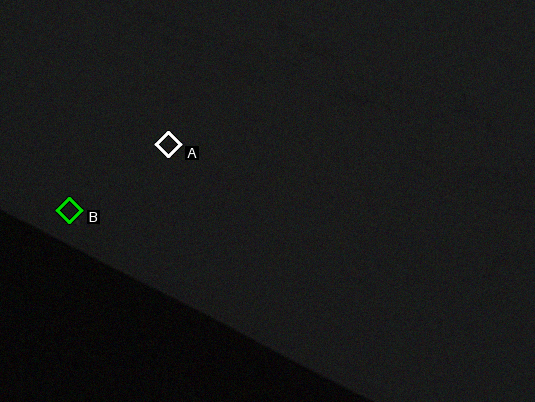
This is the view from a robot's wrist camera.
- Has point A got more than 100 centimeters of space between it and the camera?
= Nope.
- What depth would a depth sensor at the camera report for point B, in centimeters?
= 46.3
